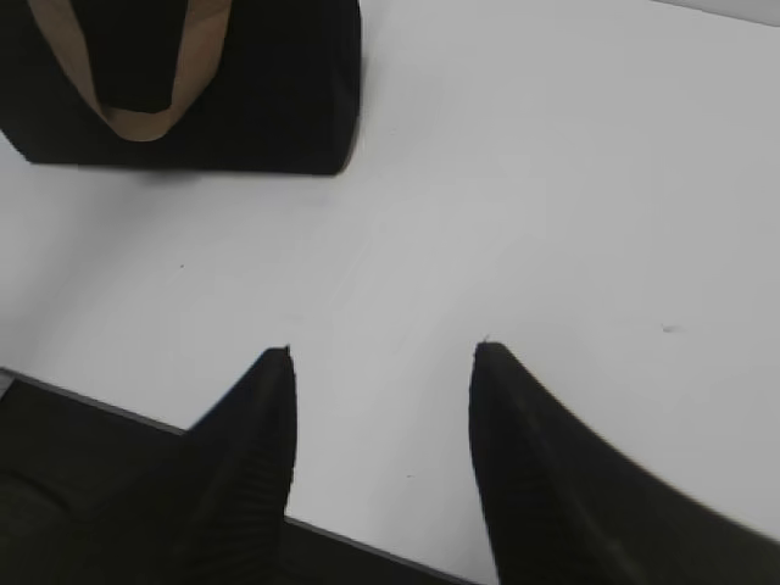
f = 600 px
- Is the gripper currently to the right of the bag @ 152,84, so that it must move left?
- yes
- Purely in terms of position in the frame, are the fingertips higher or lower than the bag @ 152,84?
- lower
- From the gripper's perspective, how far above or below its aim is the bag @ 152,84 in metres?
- 0.020 m up
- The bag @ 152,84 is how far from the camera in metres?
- about 0.398 m
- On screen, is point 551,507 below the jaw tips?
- yes
